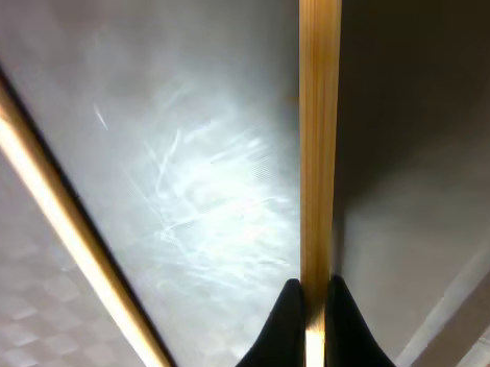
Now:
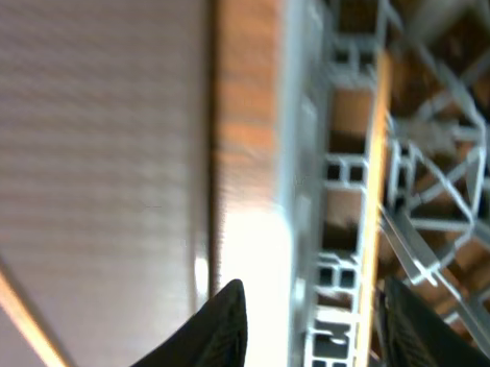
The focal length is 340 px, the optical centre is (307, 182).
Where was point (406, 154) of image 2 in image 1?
out of view
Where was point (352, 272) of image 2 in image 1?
out of view
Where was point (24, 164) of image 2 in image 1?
out of view
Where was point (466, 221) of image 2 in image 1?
out of view
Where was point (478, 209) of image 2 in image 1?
out of view
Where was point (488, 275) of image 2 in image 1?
out of view
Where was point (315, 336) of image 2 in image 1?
out of view
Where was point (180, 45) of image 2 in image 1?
out of view
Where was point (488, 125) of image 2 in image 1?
out of view
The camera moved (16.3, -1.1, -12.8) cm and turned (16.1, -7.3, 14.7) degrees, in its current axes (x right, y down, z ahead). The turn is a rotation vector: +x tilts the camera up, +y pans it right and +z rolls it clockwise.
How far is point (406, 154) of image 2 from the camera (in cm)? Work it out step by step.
Match in image 1: out of view, so can't triangulate
Depth ≈ 19.9 cm
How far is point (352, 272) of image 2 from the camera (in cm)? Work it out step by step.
Match in image 1: out of view, so can't triangulate
Depth ≈ 21.6 cm
